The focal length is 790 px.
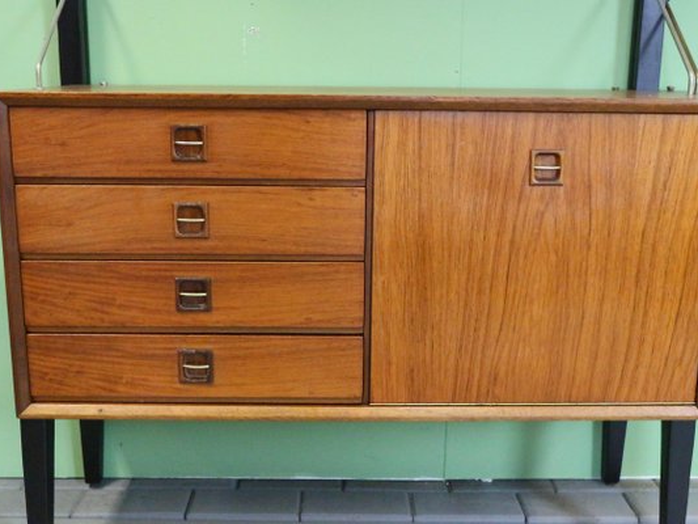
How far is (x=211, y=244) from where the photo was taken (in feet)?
4.88

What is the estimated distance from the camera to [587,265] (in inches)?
59.6

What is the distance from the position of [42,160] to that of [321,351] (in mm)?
630

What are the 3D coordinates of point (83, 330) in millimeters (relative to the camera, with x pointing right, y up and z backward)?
(-513, -133, -1531)

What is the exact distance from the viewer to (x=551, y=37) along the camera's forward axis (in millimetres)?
1880

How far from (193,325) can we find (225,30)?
2.46 feet

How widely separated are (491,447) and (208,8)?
4.29ft

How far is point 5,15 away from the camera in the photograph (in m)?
1.85

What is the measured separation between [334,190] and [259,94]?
8.7 inches

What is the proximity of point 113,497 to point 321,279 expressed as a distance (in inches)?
36.2

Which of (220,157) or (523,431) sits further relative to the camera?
(523,431)

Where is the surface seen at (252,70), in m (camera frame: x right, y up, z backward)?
(-0.23, 0.46, -1.89)

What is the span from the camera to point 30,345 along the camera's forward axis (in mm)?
1534

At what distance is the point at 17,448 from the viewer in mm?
2075

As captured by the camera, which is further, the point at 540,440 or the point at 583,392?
the point at 540,440

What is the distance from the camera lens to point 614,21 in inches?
73.8

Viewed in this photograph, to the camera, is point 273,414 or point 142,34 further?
point 142,34

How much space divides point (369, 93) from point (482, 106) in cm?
22

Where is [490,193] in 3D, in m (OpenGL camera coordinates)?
(0.26, 0.13, -1.48)

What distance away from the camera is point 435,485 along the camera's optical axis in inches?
81.8

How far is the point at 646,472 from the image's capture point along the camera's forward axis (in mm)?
2120
